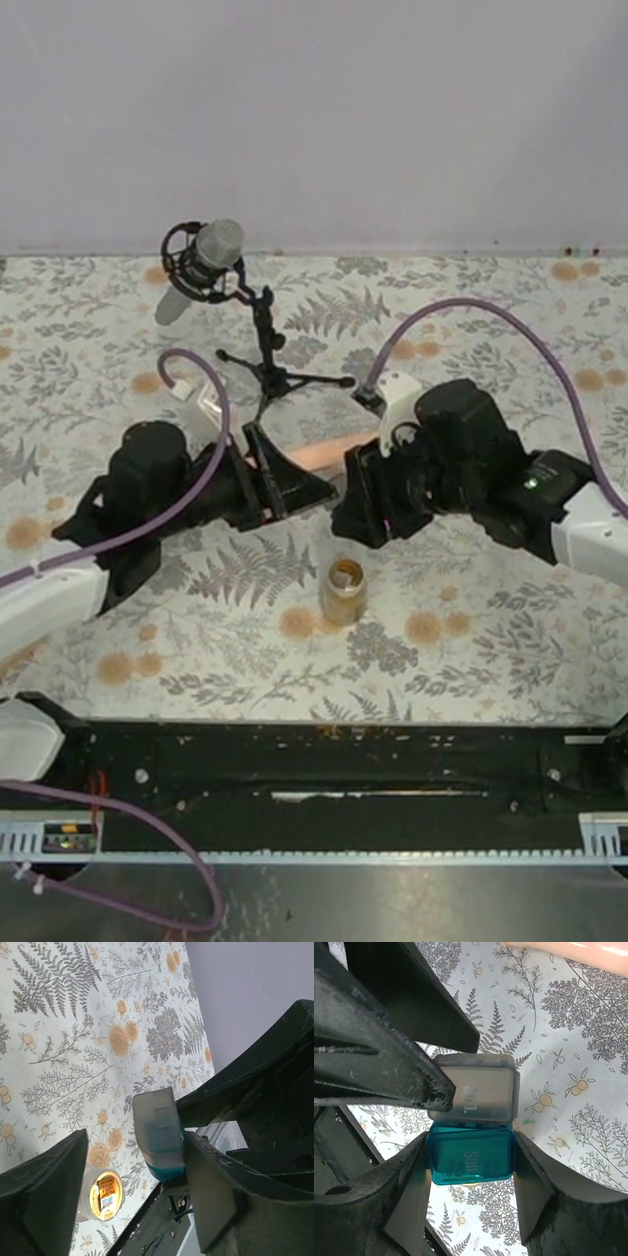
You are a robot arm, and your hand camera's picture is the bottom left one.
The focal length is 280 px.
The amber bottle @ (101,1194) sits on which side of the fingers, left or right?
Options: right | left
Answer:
left
